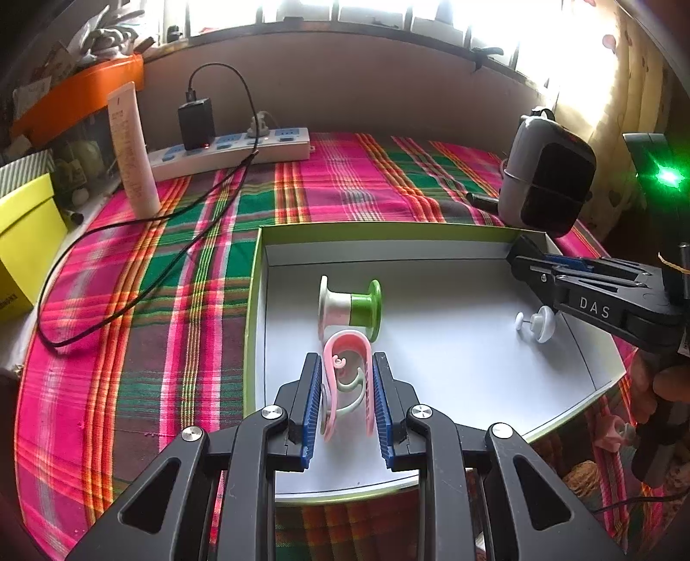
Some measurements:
Looking at this photo, what's the depth of the white power strip near 233,149?
Answer: approx. 27.4 cm
Is the point at 256,171 more distant from the camera than 22 cm?
Answer: yes
How far is the black charger near 196,123 to the small white knob near 537,322?
Answer: approx. 41.4 cm
